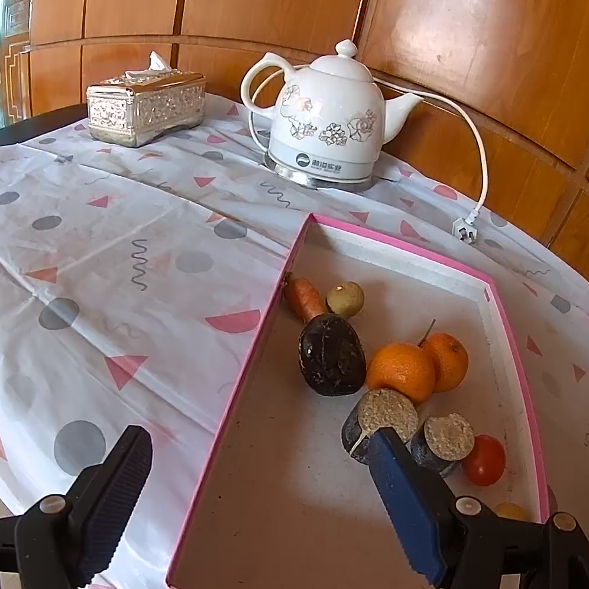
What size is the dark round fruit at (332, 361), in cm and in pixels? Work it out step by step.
True size ≈ 4.5 cm
Edges: (332, 314), (332, 395)
Size in the image = 395 − 314 = 81 px
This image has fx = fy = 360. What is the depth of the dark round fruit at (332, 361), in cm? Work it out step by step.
Depth = focal length × true size ÷ size in the image = 360 × 4.5 ÷ 81 = 20.0 cm
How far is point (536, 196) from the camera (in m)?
0.390
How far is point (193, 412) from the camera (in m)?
0.191
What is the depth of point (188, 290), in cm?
26.0
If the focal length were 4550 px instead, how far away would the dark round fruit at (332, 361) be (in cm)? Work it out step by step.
Depth = focal length × true size ÷ size in the image = 4550 × 4.5 ÷ 81 = 252.8 cm
